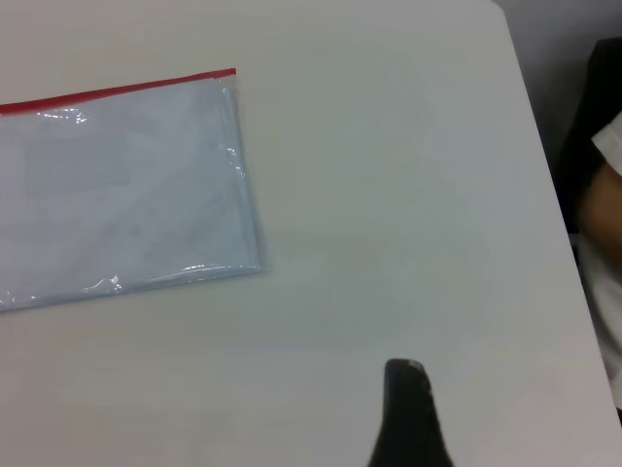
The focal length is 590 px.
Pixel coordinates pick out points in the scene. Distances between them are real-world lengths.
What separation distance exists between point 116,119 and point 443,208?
0.337 m

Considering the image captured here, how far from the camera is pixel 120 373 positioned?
46.8 centimetres

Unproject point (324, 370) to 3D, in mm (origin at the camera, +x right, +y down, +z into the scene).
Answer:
(15, 107, 480)

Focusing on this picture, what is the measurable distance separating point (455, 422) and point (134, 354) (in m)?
0.259

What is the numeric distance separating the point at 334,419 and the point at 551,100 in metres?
0.807

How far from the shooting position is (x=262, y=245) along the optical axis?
0.535m

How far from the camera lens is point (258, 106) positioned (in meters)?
0.620

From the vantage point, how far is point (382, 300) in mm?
515

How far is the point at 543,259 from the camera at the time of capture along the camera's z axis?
54.9cm

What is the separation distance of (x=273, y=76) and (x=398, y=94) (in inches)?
5.40

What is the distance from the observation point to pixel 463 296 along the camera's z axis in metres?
0.523

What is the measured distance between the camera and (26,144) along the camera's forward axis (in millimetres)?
574

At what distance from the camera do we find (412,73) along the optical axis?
65.9 cm

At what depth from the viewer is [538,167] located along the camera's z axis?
603 millimetres

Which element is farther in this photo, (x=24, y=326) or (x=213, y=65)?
(x=213, y=65)

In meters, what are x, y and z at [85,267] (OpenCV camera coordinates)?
(-0.190, 0.025, 0.513)

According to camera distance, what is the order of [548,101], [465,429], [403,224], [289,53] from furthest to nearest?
1. [548,101]
2. [289,53]
3. [403,224]
4. [465,429]

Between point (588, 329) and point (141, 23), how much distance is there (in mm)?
557

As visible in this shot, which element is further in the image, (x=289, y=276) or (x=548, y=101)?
(x=548, y=101)

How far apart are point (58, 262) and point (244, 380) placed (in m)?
0.193

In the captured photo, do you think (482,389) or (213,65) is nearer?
(482,389)

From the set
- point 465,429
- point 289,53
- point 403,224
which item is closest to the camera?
point 465,429

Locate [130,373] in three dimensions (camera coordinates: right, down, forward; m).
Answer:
(-0.138, 0.106, 0.469)
